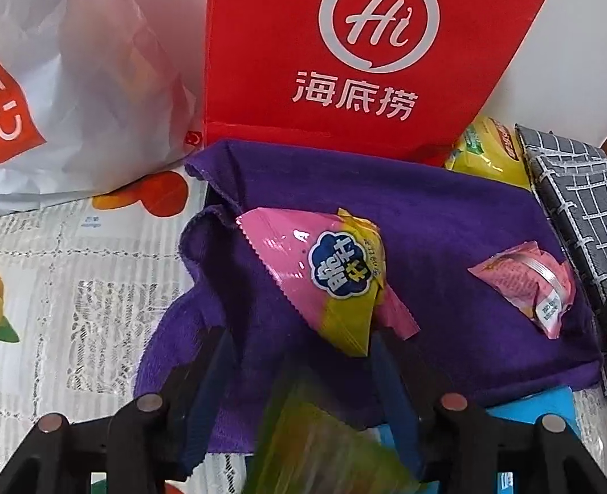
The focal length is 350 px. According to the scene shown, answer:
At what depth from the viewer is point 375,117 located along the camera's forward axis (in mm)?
260

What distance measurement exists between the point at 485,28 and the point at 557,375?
0.856ft

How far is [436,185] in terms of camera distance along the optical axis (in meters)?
0.31

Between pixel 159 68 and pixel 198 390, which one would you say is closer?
pixel 198 390

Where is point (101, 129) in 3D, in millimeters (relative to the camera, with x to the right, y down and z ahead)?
(-134, -78, 196)

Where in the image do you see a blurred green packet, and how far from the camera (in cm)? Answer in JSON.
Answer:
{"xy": [308, 465], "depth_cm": 11.3}

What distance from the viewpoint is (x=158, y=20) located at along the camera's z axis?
0.26 meters

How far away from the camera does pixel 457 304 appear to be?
25.9 cm

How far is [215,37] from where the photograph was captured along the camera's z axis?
0.19m

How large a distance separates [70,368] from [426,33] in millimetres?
321

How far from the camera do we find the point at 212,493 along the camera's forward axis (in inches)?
6.08

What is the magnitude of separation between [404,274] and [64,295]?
251 mm

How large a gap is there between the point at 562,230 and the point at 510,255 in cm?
10.5

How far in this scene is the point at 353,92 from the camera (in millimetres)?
240

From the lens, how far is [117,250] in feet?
0.74

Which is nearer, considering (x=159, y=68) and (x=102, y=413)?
(x=102, y=413)

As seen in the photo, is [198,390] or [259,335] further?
[259,335]

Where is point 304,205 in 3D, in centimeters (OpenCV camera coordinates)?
(0.0, -3.4, 28.1)
